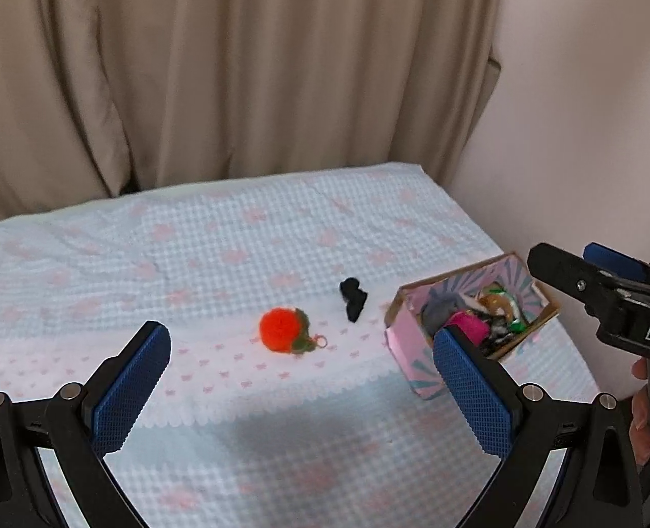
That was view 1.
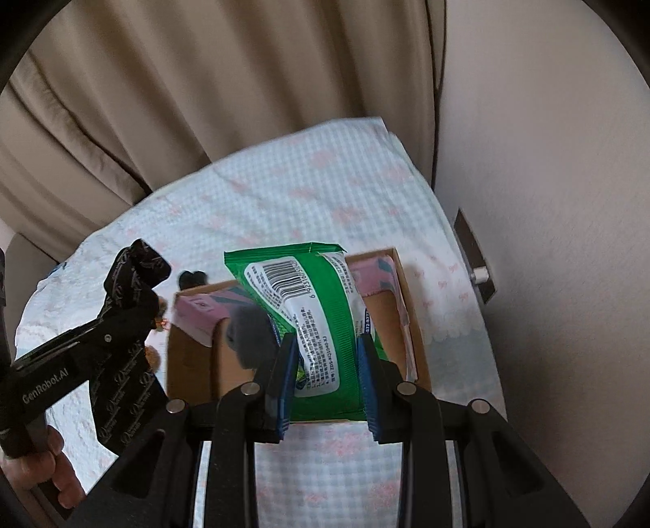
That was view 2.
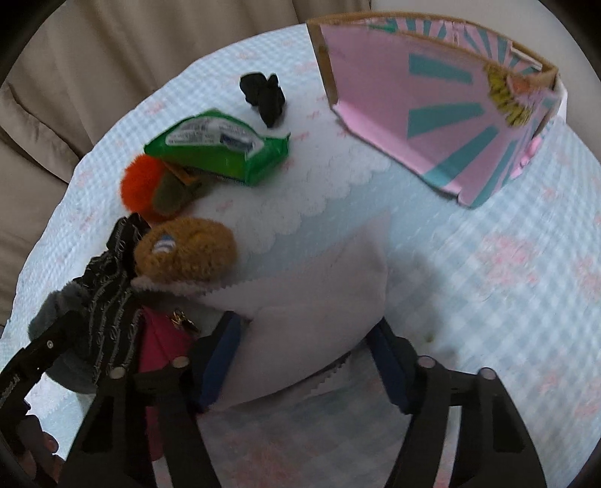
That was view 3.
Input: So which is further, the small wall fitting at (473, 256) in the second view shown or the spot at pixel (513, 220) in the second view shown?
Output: small wall fitting at (473, 256) in the second view shown
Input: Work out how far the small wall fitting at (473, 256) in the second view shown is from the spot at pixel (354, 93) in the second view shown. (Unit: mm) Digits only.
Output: 558
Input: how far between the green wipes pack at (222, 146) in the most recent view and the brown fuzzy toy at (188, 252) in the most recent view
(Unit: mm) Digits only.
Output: 77
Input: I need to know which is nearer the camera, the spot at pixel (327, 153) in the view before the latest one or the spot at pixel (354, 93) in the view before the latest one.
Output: spot at pixel (327, 153) in the view before the latest one
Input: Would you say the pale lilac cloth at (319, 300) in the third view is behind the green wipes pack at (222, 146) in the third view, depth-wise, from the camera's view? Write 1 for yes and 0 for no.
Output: 0
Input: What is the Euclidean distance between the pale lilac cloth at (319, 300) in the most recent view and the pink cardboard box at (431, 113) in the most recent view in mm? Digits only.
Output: 127
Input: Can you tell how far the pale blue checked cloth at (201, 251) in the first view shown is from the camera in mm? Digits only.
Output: 589
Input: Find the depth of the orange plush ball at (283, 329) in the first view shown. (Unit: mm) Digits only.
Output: 470
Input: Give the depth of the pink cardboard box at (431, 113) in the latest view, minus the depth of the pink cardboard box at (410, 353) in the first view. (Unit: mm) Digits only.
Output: -373
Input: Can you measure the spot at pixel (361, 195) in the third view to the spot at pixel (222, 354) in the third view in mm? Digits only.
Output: 133
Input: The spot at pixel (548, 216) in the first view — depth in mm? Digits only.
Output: 732
